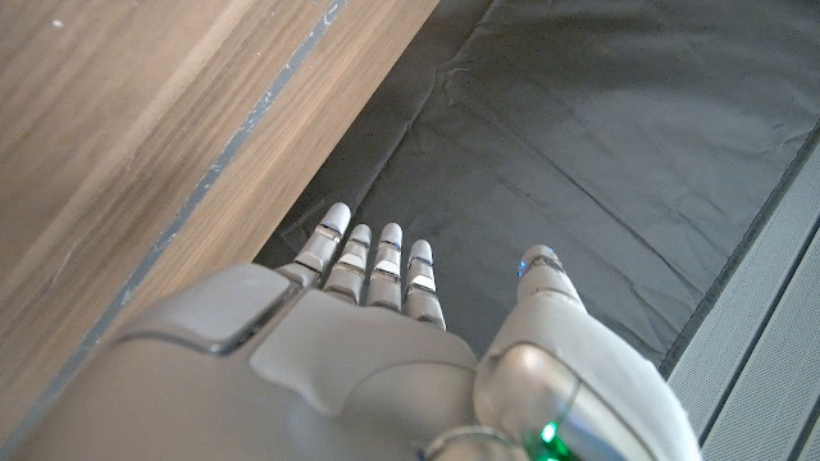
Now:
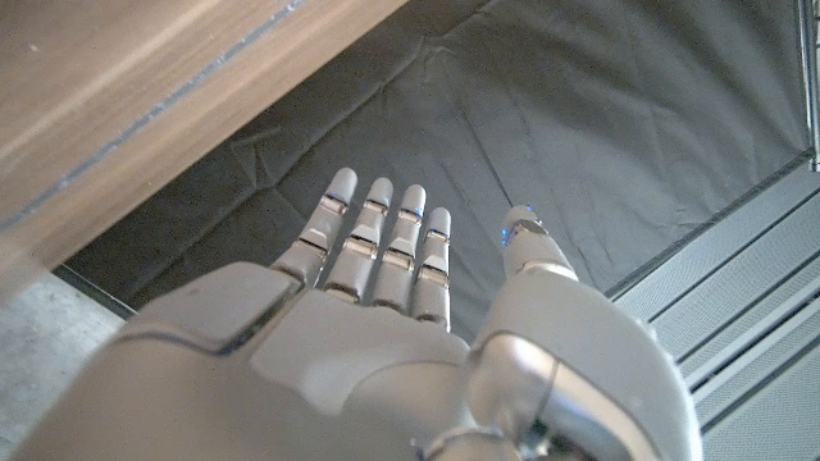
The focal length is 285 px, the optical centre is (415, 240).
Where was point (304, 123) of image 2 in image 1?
[346, 187]
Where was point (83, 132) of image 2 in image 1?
[136, 207]
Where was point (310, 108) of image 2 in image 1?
[348, 170]
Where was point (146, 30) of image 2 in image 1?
[192, 17]
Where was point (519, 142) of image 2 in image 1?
[565, 124]
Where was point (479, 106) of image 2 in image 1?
[511, 106]
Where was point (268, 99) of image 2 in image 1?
[309, 171]
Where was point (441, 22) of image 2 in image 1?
[447, 47]
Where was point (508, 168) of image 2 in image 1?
[564, 154]
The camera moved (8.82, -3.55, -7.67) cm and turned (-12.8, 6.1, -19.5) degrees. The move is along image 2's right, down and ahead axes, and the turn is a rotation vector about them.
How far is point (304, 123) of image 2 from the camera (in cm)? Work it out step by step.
Match in image 1: (346, 187)
Lens distortion: small, but non-square pixels can throw off triangulation
Depth ≈ 53.2 cm
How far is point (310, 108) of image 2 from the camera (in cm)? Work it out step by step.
Match in image 1: (348, 170)
Lens distortion: small, but non-square pixels can throw off triangulation
Depth ≈ 52.7 cm
